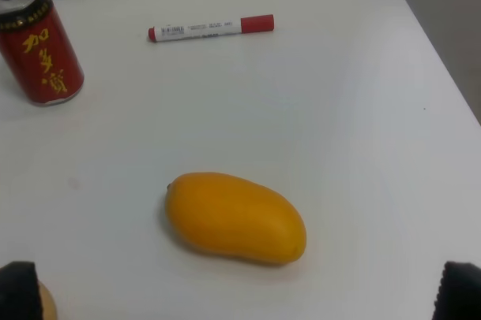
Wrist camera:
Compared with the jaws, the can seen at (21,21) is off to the left.
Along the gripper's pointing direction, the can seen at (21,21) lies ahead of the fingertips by 348 millimetres.
